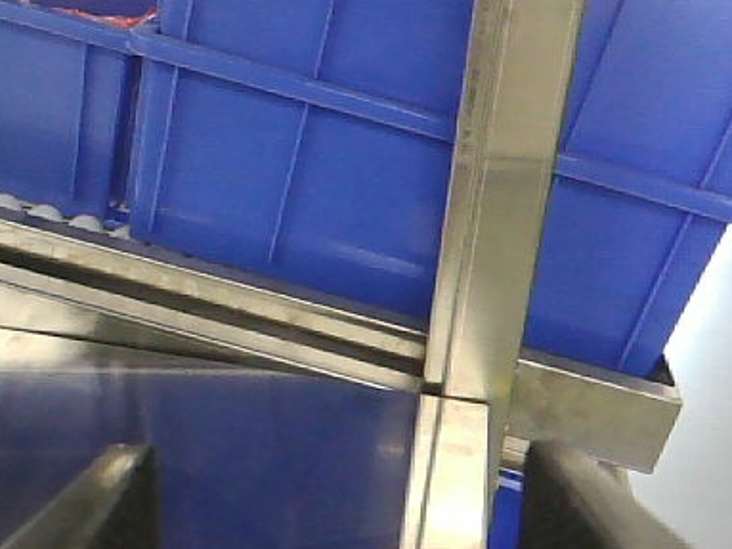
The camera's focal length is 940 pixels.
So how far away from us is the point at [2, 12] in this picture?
It's about 72.5 cm away.
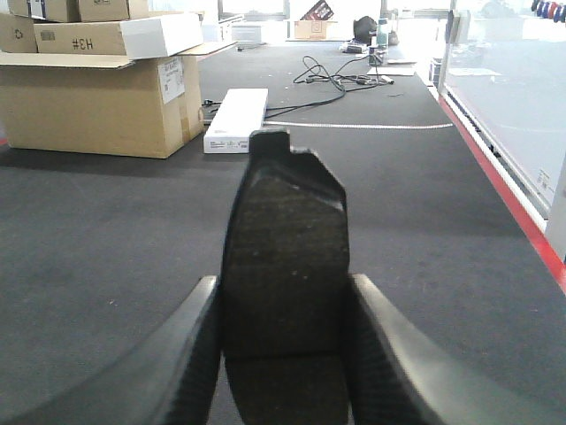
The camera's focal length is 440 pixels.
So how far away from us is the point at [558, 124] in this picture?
It's about 73.9 cm away.
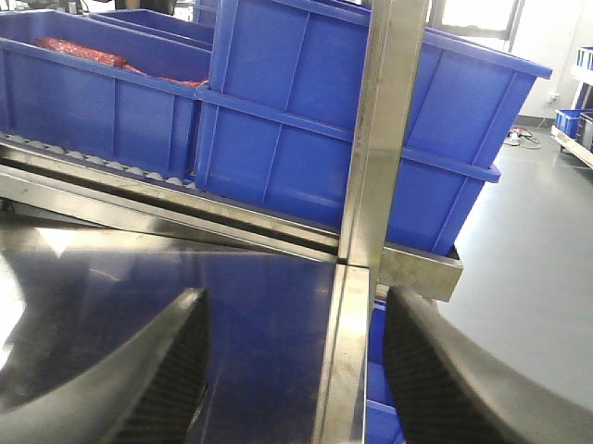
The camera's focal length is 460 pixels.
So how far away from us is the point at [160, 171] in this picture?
It's about 81.8 cm away.
